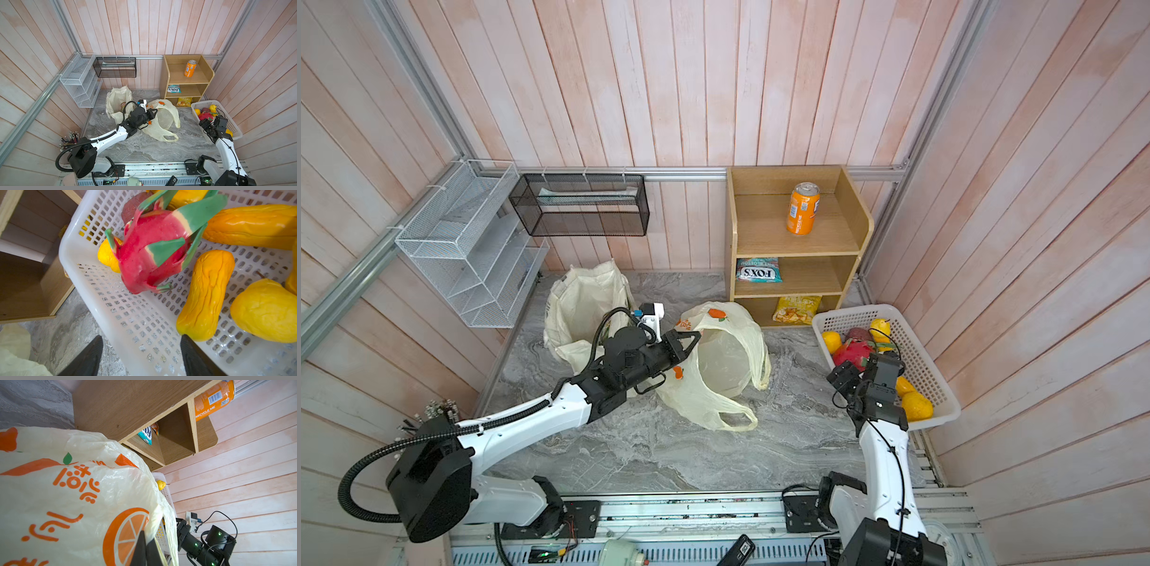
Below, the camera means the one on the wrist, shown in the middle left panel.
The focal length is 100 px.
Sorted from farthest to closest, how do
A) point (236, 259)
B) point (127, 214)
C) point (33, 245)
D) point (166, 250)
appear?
point (33, 245)
point (127, 214)
point (236, 259)
point (166, 250)

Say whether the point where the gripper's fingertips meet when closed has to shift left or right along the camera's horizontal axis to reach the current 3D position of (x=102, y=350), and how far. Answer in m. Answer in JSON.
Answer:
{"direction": "left", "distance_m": 0.035}

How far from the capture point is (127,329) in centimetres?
11.9

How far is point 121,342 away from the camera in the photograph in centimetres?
10.5

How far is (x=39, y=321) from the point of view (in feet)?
1.222

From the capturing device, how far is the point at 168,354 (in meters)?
0.121

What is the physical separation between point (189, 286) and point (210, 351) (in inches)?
3.34

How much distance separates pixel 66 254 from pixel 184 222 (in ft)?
0.645

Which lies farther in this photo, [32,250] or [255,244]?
[32,250]

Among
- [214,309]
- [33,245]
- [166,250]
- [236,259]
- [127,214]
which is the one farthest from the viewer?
[33,245]

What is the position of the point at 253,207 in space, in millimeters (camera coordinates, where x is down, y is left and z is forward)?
(-75, -122, 112)

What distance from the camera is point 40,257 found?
454 millimetres

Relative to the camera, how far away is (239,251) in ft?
0.458

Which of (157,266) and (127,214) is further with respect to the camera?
(127,214)

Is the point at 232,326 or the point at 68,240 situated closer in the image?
the point at 232,326

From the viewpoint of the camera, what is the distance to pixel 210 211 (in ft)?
0.298

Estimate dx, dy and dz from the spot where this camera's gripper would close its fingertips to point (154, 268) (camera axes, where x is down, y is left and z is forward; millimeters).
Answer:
(-61, -14, 3)

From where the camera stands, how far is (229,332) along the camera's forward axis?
0.130 metres

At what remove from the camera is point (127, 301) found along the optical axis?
0.518ft

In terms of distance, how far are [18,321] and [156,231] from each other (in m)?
0.387

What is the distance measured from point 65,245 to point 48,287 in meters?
0.240

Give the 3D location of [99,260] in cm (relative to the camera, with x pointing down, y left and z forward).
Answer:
(-3.9, 8.3, 20.4)

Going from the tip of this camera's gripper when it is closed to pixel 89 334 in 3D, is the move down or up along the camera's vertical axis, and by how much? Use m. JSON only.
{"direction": "down", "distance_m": 0.073}

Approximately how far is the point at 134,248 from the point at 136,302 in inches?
3.56

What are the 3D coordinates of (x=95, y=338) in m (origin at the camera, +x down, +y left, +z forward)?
(0.045, 0.038, 0.086)

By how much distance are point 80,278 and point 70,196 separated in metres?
0.128

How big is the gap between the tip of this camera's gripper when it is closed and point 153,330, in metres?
0.048
